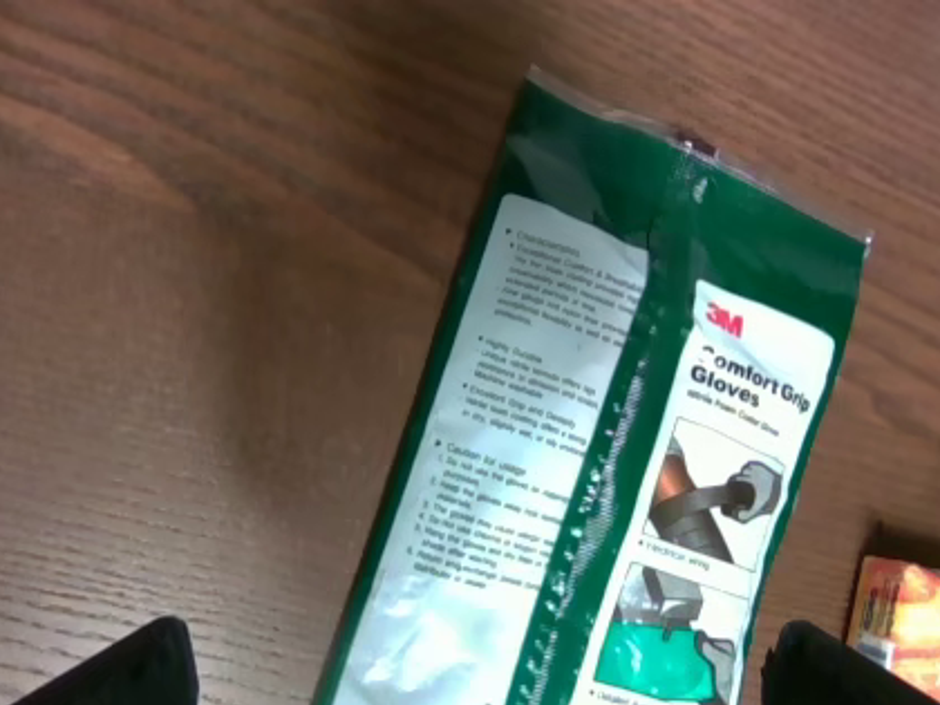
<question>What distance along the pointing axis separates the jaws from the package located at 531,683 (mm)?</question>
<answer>87 mm.</answer>
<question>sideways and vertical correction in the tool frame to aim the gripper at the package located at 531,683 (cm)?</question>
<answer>Right by 2 cm, then down by 10 cm.</answer>
